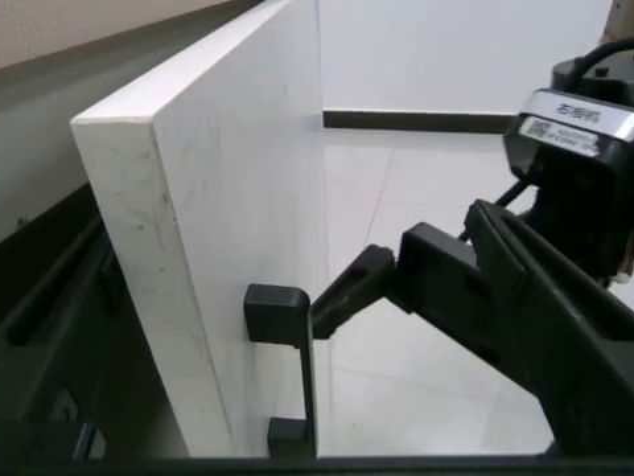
Query: Ranking the spot at 452,427 and the spot at 591,25 by distance from the camera, which comes out farther?
Result: spot at 591,25
Query: Can you tell how far the spot at 458,135 is from the camera? In m, please. Just the number.
Result: 1.64
Query: Less than 1 m from the camera: is that where the spot at 345,57 is? Write 1 for yes and 0 for no.
Result: 0
Query: what depth is the spot at 379,48 at
In m, please. Just the number.
Result: 1.61
Query: Checking: how far is the spot at 419,73 from my camera right now? In m, please. Just the number.
Result: 1.62
Query: Depth estimate for the spot at 470,90, please. In m, please. Just the number.
Result: 1.62
Query: How far would I have to move to get from the spot at 458,135 to the spot at 470,90 in a straight line? In m, please. Just the number.
Result: 0.16
Query: How far apart, point to point, are the spot at 345,57 and the spot at 452,427? In m, please. Just the number.
Result: 1.35
